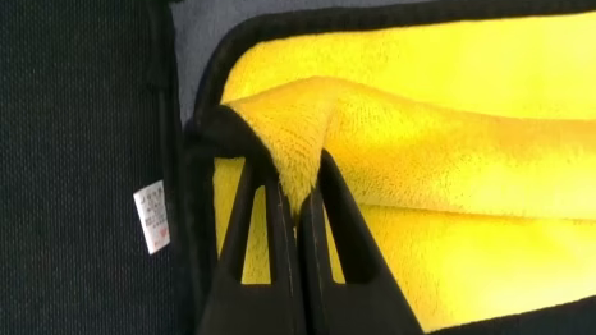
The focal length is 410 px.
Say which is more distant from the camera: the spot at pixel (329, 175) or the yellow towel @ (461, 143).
yellow towel @ (461, 143)

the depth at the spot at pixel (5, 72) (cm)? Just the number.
14.1

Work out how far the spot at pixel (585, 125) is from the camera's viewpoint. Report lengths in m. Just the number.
0.176

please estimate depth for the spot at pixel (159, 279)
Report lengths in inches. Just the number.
6.2

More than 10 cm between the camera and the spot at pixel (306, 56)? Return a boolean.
true

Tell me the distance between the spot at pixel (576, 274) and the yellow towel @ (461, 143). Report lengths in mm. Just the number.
73

